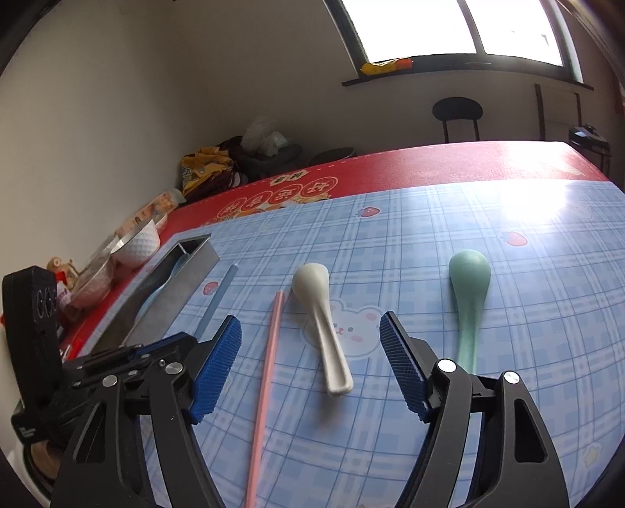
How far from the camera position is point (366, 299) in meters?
0.190

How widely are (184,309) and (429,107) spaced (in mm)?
1201

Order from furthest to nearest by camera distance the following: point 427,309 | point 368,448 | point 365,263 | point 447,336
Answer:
point 365,263 > point 427,309 > point 447,336 > point 368,448

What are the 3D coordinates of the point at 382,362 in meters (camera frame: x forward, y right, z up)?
(0.143, 0.048, -0.067)

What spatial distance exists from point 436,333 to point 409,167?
31.3 centimetres

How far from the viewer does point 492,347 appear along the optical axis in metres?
0.114

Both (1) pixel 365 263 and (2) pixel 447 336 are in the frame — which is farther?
(1) pixel 365 263

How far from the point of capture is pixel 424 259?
198mm

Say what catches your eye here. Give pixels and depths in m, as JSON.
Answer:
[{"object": "tray", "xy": [172, 297], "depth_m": 0.259}, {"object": "cream spoon", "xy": [324, 324], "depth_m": 0.176}, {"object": "black stool", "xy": [456, 113], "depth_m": 0.764}, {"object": "pink chopstick", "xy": [265, 375], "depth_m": 0.161}]

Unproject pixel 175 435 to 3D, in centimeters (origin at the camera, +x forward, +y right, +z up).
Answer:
(4.3, -3.4, -4.5)

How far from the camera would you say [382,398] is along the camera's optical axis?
0.123 metres

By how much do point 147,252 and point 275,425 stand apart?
514 mm

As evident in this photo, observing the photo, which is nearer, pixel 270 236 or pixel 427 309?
pixel 427 309

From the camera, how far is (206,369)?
0.075m

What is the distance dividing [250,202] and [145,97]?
0.946 meters

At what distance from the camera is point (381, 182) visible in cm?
35.1

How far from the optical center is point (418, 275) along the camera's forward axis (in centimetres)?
18.7

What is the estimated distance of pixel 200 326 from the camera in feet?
0.772
